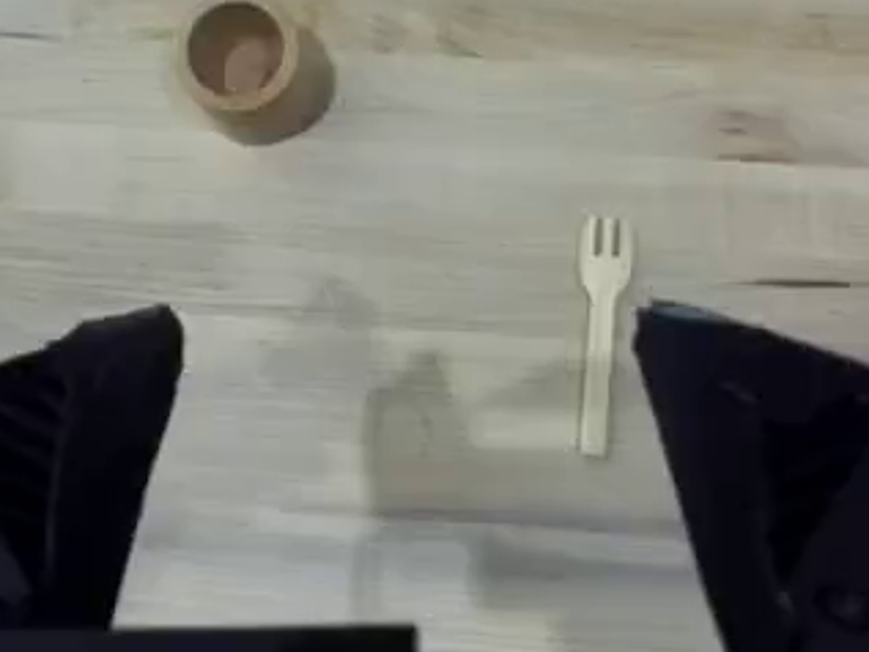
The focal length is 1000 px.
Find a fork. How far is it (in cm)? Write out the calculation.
Pixel: (604, 245)
Edges: (605, 217), (605, 456)
Span in pixels = 456 − 217 = 239 px
Real span ≈ 11.3 cm
Depth = focal length × real span / span in pixels = 1000 × 11.3 / 239 = 47.3 cm
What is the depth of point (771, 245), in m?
0.479
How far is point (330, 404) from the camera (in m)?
0.477
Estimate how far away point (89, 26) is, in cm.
51.0
